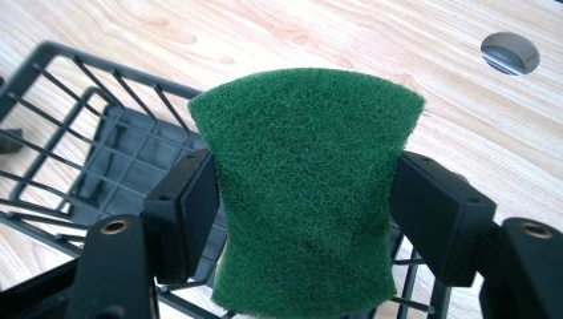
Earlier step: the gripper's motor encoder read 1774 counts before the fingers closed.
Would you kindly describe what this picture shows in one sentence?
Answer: A dark gripper holds a green scouring pad above a black wire-style basket on a light wood-grain surface.
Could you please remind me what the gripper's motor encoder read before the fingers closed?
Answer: The encoder read 1774 counts.
Depth to the spot at pixel <507, 132>, please.
Answer: around 0.238 m
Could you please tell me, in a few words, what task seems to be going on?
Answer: Moving a scouring pad with a gripper
What's the length of the vector from the green scouring sponge at <306, 193> to the spot at pixel <477, 263>?
Answer: around 0.047 m
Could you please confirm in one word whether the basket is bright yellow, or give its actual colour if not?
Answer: Black
Find the depth of the green scouring sponge at <306, 193>.
Answer: around 0.091 m
